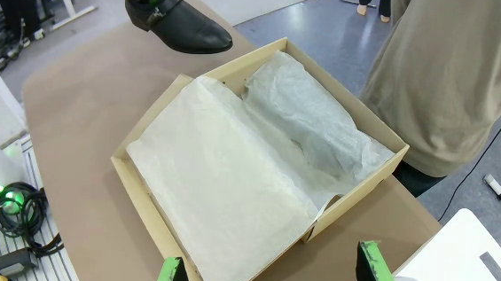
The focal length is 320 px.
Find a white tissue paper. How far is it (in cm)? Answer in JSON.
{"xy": [239, 192], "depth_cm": 47.0}
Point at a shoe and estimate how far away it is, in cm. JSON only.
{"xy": [180, 26], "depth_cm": 59.1}
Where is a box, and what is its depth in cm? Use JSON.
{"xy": [235, 72], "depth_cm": 60.0}
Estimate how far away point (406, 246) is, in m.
0.526
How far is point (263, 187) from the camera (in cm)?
45.6
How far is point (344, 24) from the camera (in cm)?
242.1
